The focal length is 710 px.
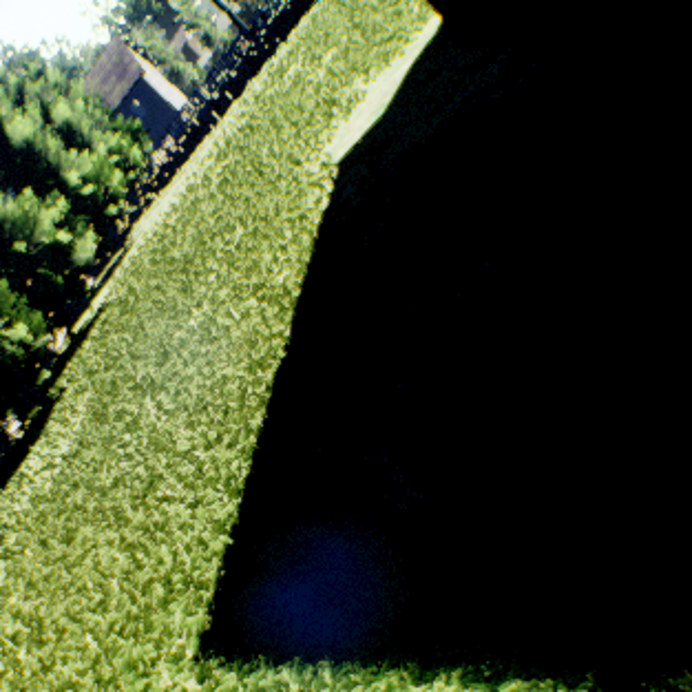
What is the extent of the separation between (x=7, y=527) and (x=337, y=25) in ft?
61.1

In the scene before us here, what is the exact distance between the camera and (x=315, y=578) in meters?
4.93

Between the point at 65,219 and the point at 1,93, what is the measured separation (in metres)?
18.2

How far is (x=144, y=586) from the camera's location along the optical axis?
683cm

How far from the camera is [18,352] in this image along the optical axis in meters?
19.5

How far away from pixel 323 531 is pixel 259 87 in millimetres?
31802

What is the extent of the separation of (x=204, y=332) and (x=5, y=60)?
168 ft

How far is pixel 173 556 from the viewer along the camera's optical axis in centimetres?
684

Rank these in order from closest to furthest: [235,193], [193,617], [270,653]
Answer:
[270,653], [193,617], [235,193]

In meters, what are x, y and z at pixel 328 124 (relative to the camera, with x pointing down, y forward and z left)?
(-4.38, 15.50, 0.52)

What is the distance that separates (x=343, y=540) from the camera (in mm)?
4978

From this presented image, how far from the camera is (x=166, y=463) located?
8939 millimetres

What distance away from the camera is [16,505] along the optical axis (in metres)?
15.3

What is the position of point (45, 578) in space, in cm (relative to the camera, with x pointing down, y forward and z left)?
(345, 963, 450)

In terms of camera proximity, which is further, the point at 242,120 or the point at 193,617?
the point at 242,120

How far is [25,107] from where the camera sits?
4248 cm

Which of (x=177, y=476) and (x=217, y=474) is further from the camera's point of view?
(x=177, y=476)

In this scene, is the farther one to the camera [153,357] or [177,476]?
[153,357]

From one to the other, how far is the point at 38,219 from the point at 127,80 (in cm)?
5184

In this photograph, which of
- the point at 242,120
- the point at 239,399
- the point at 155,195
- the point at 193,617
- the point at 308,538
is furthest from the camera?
the point at 155,195

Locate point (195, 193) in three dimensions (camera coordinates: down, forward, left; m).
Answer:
(-5.48, 26.90, 5.75)

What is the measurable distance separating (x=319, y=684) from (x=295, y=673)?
0.88 ft

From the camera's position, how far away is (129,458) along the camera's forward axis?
10427mm
